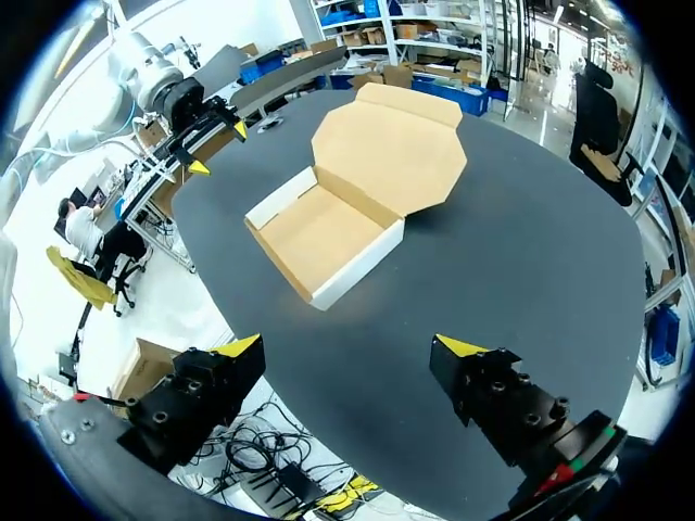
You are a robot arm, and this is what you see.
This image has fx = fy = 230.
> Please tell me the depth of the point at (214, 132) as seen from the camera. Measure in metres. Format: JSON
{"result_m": 1.047}
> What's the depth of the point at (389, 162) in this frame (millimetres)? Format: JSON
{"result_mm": 289}
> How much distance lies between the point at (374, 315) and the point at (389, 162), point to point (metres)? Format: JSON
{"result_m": 0.201}
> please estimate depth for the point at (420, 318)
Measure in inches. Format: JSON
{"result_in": 9.7}
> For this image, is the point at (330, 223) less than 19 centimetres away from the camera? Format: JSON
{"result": false}
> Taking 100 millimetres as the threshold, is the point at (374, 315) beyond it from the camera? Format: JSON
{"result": true}
